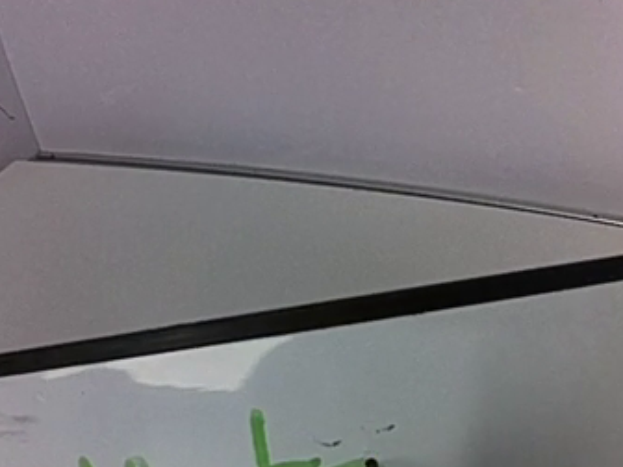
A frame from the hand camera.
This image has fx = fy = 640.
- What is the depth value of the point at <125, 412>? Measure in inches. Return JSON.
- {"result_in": 5.5}
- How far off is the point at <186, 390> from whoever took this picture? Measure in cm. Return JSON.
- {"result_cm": 13.8}
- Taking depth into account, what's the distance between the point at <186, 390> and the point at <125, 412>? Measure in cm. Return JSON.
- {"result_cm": 1.6}
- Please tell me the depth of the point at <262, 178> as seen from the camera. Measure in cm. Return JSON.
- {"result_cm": 64.4}
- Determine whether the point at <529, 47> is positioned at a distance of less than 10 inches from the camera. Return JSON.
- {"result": false}
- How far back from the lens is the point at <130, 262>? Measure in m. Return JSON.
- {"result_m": 0.529}
